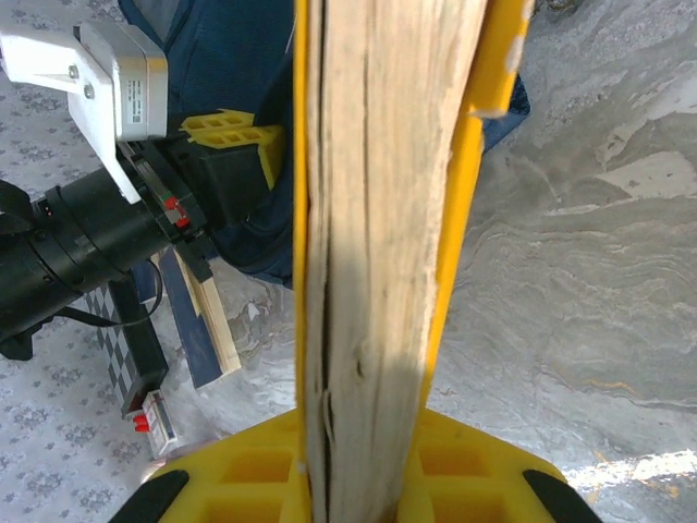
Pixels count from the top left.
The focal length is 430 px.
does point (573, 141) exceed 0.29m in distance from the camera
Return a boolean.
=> False
